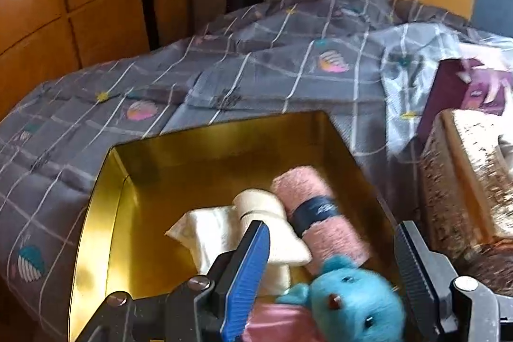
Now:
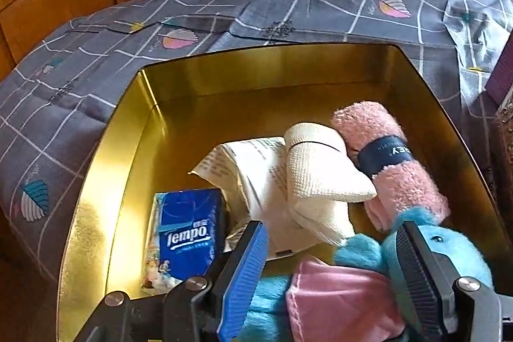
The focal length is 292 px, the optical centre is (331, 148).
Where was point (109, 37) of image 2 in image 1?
[79, 105]
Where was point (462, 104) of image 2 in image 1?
[389, 155]
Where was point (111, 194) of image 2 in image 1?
[100, 258]
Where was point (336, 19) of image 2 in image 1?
[279, 82]
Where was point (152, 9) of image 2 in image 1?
[115, 77]
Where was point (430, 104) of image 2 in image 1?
[351, 164]
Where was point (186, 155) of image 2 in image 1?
[157, 222]
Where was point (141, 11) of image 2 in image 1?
[105, 78]
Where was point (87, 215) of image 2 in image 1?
[84, 276]
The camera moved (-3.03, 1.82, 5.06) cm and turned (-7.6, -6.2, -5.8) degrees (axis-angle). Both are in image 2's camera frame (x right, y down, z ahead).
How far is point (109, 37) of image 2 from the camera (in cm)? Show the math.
Match in image 1: (79, 105)
Lens distortion: too large to triangulate
Estimated depth ≈ 41.2 cm
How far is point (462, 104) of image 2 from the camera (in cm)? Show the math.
Match in image 1: (389, 155)
Lens distortion: too large to triangulate
Estimated depth ≈ 28.0 cm
